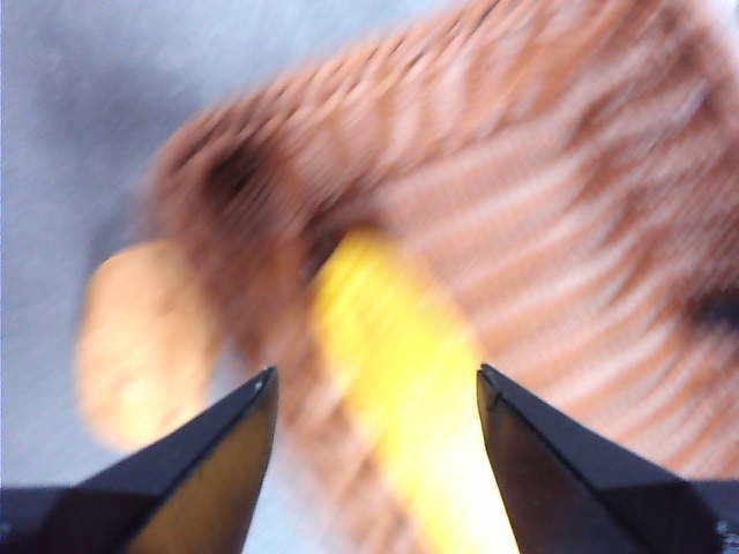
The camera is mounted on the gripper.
Range to the spot at 392,299?

It's about 22.8 centimeters away.

Under 40 centimeters from the camera, the spot at 377,397? Return a boolean.

true

How far into the scene is the spot at 77,528, counting from the camera?

It's roughly 8.1 centimeters from the lens.

